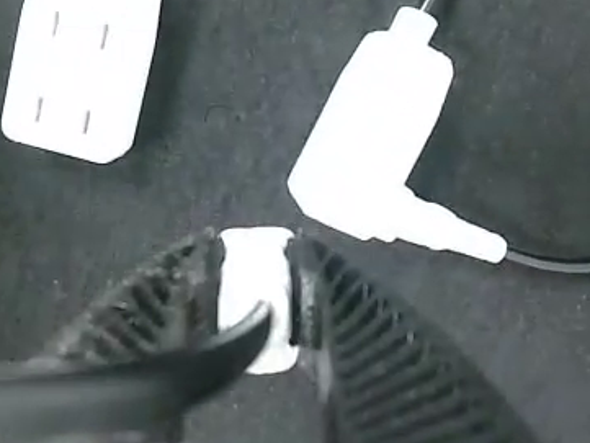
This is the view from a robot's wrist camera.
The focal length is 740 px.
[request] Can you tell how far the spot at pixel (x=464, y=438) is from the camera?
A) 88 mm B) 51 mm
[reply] A
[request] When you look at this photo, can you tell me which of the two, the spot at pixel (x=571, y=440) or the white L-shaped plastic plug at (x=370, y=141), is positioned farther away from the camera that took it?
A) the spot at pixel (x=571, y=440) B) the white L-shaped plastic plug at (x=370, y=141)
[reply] A
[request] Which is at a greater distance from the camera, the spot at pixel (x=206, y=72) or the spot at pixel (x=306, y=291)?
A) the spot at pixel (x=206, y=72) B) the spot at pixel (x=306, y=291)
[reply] A
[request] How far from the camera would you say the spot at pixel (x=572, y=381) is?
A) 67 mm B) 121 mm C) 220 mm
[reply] C
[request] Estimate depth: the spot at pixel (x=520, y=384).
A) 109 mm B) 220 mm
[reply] B
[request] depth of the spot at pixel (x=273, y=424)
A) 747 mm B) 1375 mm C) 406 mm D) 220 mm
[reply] D
